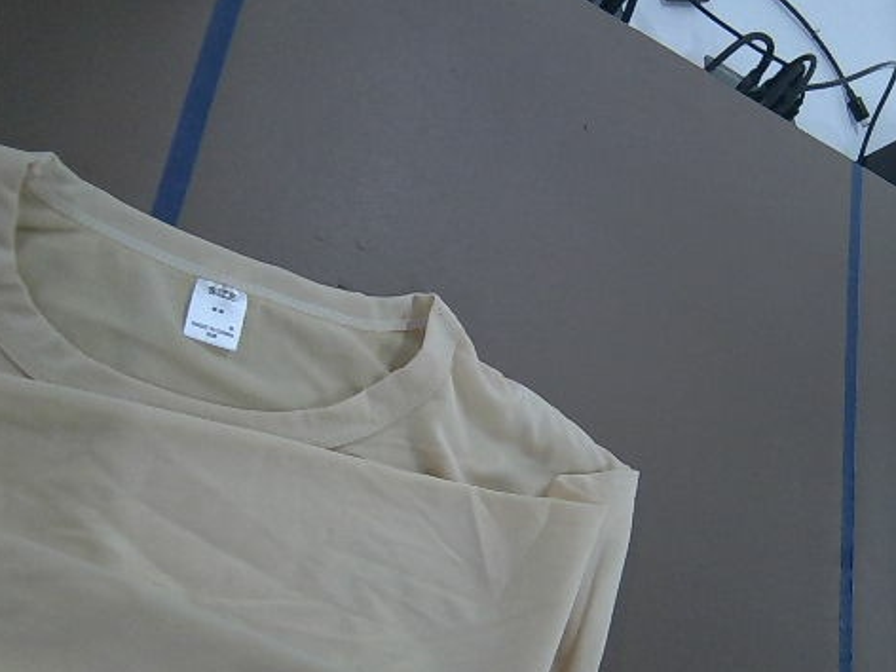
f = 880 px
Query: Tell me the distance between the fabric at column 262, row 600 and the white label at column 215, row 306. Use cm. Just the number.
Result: 11.5
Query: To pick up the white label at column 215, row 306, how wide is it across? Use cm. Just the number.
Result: 2.0
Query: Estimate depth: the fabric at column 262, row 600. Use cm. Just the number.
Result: 33.0
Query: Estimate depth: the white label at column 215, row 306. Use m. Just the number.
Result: 0.344
